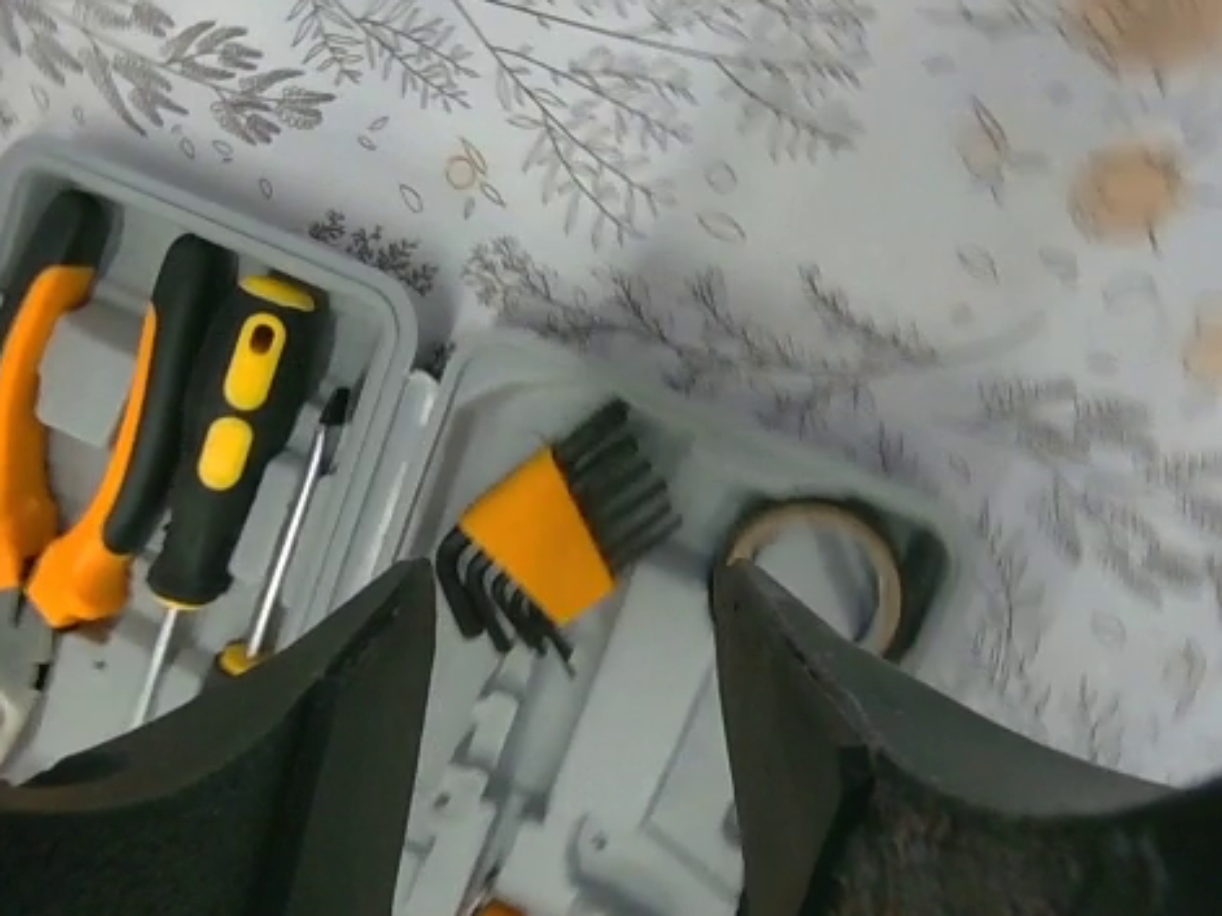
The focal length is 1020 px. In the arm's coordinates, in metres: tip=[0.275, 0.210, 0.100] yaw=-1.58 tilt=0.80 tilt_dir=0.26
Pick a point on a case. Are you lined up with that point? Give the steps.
Case: pixel (572, 797)
Where the gripper would land if lowered straight down: (675, 493)
Offset right in the picture ≈ -0.021 m
Offset up in the picture ≈ -0.072 m
Picture right, in the arm's axes = (cos(yaw), sin(yaw)) = (cos(-1.58), sin(-1.58)) = (-0.009, -1.000)
Picture up, in the arm's axes = (-sin(yaw), cos(yaw)) = (1.000, -0.009)
Move = offset right × picture right + offset up × picture up = -0.021 × (-0.009, -1.000) + (-0.072) × (1.000, -0.009) = (-0.072, 0.022) m
Target = tip + move = (0.275, 0.210) + (-0.072, 0.022) = (0.203, 0.232) m
Distance to move = √((-0.072)² + 0.022²) = 0.075 m
Lined up (within 0.02 m)? 0.075 ≥ 0.02, so no
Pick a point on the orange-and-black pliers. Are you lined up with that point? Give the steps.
Orange-and-black pliers: pixel (53, 582)
Where the gripper would land if lowered straight down: (675, 493)
Offset right in the picture ≈ -0.157 m
Offset up in the picture ≈ -0.026 m
Picture right, in the arm's axes = (cos(yaw), sin(yaw)) = (cos(-1.58), sin(-1.58)) = (-0.009, -1.000)
Picture up, in the arm's axes = (-sin(yaw), cos(yaw)) = (1.000, -0.009)
Move = offset right × picture right + offset up × picture up = -0.157 × (-0.009, -1.000) + (-0.026) × (1.000, -0.009) = (-0.025, 0.157) m
Target = tip + move = (0.275, 0.210) + (-0.025, 0.157) = (0.250, 0.367) m
Distance to move = √((-0.025)² + 0.157²) = 0.159 m
Lined up (within 0.02 m)? 0.159 ≥ 0.02, so no
